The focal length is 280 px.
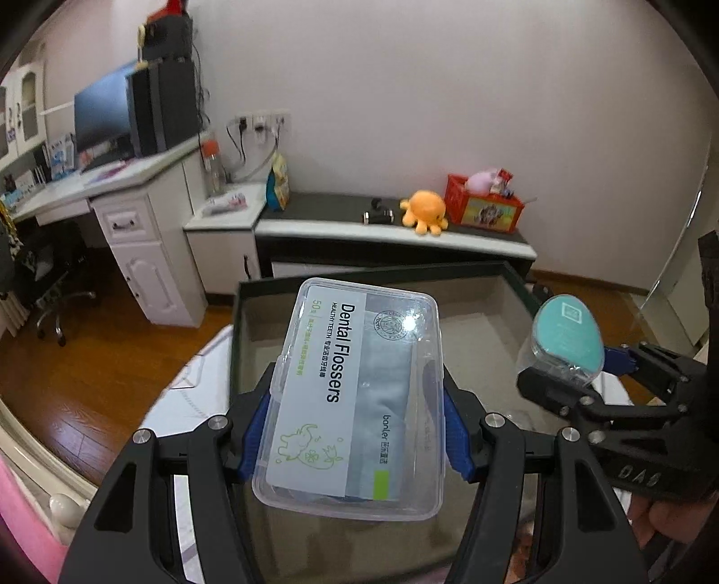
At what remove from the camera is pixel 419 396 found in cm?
9.3

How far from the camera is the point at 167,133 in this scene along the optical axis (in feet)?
2.359

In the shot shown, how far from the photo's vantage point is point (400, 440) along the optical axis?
0.083 m

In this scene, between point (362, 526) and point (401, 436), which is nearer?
point (401, 436)

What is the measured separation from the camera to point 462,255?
102.2 cm

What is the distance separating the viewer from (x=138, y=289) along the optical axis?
92.5 cm

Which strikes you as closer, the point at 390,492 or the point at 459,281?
the point at 390,492

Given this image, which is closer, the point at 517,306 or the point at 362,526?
the point at 362,526

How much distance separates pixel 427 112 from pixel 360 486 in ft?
4.199

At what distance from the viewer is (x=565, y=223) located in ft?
4.283

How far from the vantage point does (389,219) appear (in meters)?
1.038

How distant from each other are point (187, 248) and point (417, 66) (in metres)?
1.214

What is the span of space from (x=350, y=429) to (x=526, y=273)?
1.296m

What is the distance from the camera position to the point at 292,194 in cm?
119.6

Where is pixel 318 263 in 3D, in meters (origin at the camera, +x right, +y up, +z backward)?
(-0.131, 0.124, -1.052)

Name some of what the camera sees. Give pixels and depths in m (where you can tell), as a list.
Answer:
- tray (372, 272): 0.253 m
- red crate (485, 202): 1.040 m
- monitor (104, 117)

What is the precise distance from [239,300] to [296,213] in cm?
92.6

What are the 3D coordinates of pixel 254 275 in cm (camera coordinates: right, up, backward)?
(-40.7, 8.4, -109.5)
